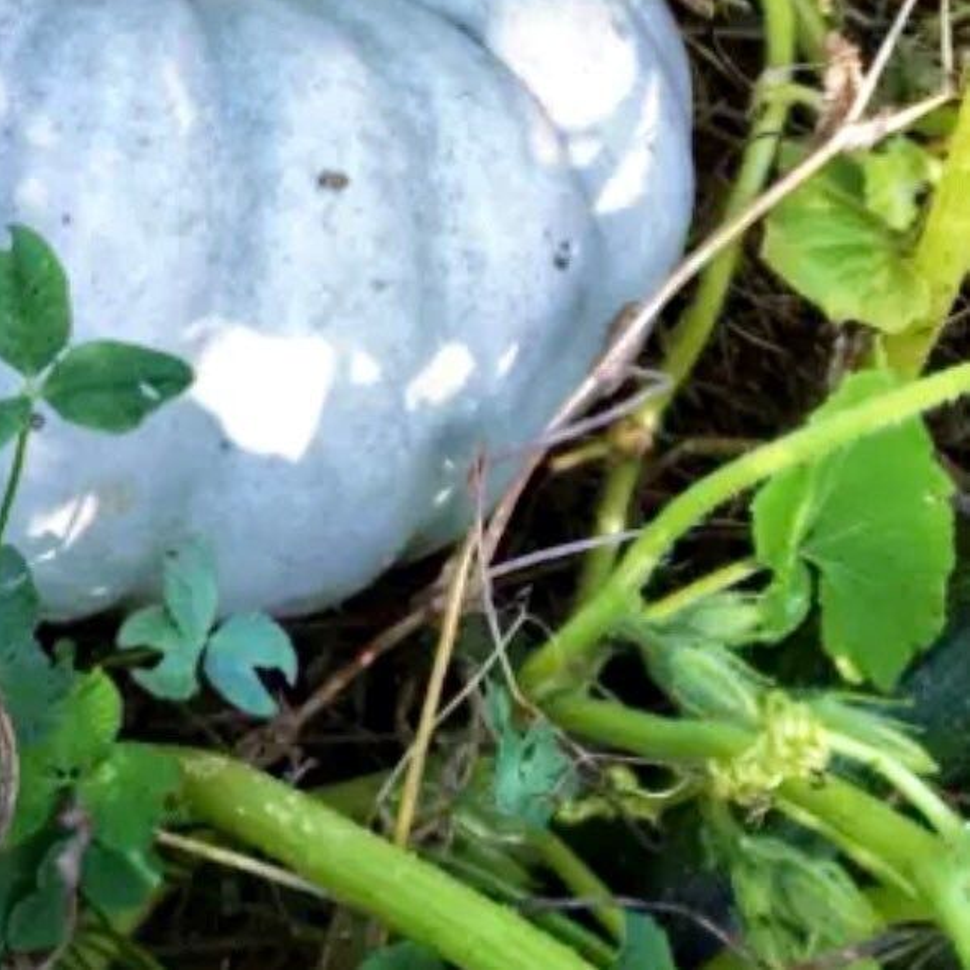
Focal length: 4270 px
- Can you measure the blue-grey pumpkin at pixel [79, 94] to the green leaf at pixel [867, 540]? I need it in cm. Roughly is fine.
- 22 cm.
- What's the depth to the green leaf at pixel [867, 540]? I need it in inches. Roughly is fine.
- 39 in.
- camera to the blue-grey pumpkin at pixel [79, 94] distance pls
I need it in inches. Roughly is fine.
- 42 in.
